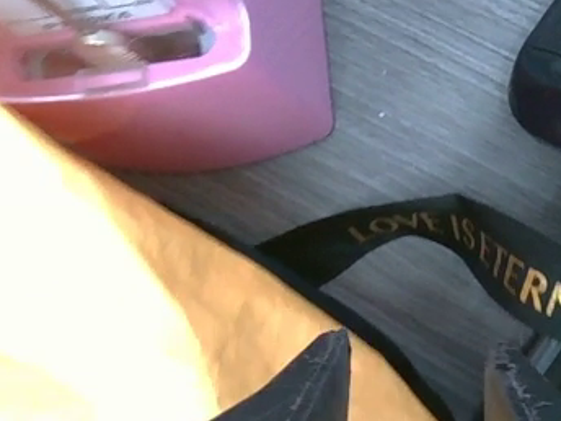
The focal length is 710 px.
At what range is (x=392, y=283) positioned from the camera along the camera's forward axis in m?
0.24

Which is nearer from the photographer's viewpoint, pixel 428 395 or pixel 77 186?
pixel 77 186

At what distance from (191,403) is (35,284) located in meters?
0.04

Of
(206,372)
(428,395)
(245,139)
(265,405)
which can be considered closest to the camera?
(265,405)

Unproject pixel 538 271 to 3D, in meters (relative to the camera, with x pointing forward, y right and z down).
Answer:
(0.178, 0.068, 0.016)

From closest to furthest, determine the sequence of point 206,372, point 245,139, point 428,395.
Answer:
point 206,372 → point 428,395 → point 245,139

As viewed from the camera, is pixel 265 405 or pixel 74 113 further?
pixel 74 113

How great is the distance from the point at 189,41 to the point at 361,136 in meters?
0.07

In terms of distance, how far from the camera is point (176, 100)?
21.1 cm

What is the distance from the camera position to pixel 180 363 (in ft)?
0.54

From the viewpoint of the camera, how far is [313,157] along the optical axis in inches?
10.18

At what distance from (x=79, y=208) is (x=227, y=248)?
0.140 feet

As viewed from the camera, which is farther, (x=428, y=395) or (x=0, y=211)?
(x=428, y=395)

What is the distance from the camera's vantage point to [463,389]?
9.18 inches

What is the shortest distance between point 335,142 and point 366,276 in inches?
1.93

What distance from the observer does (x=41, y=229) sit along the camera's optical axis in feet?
0.54

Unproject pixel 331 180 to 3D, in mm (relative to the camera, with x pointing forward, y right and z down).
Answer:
(256, 19, -11)

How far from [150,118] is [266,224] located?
60 mm

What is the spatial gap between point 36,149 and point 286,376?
0.08 m

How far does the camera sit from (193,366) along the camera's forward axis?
0.16 meters

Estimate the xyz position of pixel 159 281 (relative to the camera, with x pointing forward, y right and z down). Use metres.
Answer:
(0.167, -0.026, 0.016)

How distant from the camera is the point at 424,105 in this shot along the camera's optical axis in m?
0.25

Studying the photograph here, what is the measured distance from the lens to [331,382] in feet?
0.40
